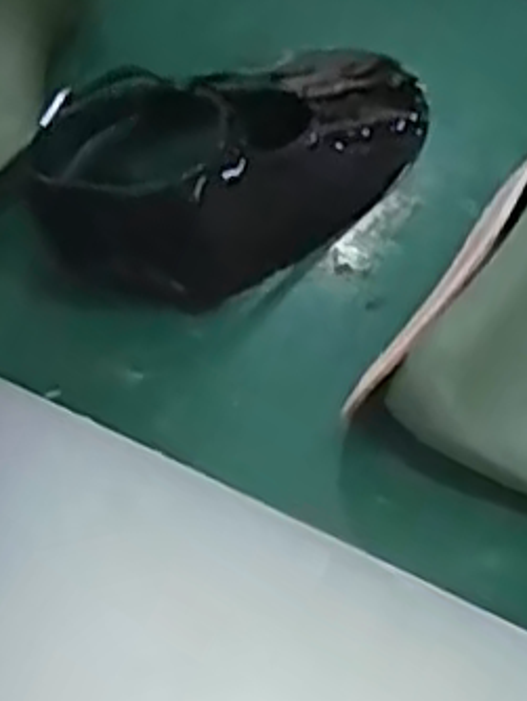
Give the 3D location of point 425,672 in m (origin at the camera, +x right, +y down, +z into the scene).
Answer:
(0.057, 0.113, 0.437)

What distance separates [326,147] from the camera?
0.603 m

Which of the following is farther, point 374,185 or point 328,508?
point 374,185

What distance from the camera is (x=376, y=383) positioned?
50.5 centimetres

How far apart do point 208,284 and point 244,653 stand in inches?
7.84

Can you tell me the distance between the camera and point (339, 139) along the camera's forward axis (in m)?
0.611

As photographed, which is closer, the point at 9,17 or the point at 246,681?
the point at 246,681

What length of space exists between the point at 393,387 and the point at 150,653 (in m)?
0.145

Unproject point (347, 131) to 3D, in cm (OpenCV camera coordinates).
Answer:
(4.2, -10.9, 61.7)

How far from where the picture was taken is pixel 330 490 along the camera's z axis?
0.524m

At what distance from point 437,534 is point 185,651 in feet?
0.407

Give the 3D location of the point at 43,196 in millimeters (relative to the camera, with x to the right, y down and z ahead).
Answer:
(-100, -70, 564)

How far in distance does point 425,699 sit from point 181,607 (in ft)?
0.298

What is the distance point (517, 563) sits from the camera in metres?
0.496

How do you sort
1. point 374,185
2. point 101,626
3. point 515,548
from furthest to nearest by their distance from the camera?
point 374,185 → point 515,548 → point 101,626

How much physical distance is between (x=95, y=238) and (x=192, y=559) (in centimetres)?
18.1

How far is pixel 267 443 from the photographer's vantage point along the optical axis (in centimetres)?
54.0

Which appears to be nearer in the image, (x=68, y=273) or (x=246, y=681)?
(x=246, y=681)

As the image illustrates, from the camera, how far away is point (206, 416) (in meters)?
0.548

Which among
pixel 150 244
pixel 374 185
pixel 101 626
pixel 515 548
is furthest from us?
pixel 374 185

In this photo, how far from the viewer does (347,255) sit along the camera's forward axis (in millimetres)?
609

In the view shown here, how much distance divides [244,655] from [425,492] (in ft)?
0.383

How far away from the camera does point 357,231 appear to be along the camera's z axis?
2.028ft
